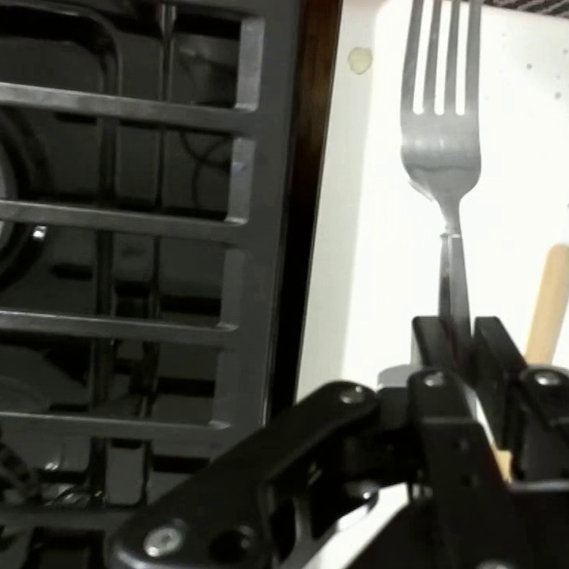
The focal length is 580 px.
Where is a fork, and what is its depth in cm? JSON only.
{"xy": [439, 151], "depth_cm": 17.8}
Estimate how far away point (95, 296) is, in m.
0.318
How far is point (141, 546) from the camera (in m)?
0.081
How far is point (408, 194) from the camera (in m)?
0.307
